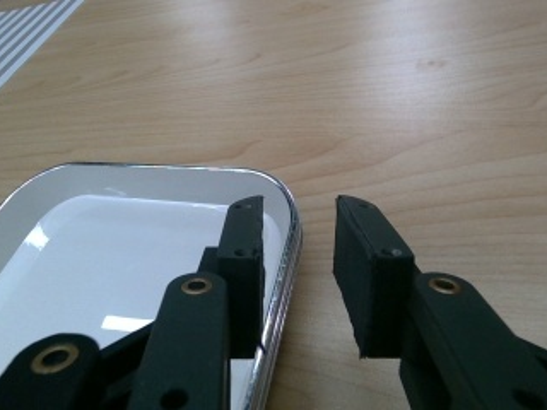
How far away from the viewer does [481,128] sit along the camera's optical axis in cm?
18.6

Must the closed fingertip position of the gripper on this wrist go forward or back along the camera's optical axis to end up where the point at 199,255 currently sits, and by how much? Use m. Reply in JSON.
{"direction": "forward", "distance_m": 0.058}

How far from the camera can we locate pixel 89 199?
20.8cm

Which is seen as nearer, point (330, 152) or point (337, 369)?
point (337, 369)

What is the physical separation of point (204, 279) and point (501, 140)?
0.170 m

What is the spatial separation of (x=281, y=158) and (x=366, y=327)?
0.138 metres

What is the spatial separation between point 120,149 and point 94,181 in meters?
0.051

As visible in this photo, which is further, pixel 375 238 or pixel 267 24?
pixel 267 24

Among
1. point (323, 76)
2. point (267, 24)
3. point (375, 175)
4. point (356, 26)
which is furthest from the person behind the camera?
point (267, 24)

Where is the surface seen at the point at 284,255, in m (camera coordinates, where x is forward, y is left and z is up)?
(0.137, -0.004, -0.019)

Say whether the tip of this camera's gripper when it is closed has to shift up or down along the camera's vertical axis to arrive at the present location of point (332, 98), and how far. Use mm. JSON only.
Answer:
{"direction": "up", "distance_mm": 72}

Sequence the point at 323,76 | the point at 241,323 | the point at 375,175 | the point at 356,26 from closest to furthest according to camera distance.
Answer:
1. the point at 241,323
2. the point at 375,175
3. the point at 323,76
4. the point at 356,26

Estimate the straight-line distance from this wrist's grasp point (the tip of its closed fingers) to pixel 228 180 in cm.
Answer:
6.6

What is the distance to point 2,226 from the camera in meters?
0.182

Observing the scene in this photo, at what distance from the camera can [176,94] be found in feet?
0.886

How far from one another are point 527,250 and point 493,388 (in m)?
0.119

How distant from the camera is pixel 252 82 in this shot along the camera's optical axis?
0.845 feet

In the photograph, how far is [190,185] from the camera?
0.180 meters

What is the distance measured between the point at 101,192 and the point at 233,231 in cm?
14.8

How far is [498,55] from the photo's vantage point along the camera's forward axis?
21.8cm

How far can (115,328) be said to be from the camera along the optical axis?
0.513 feet

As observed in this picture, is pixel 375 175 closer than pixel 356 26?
Yes

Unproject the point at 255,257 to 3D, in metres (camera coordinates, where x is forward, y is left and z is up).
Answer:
(0.075, 0.004, -0.011)

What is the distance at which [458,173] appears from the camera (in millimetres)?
173

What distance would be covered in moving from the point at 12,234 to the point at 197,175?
10.3cm

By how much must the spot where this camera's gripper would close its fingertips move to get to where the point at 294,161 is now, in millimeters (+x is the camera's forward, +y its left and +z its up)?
(89, -4, 30)

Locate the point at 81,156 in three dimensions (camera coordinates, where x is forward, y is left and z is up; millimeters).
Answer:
(250, 130, 33)
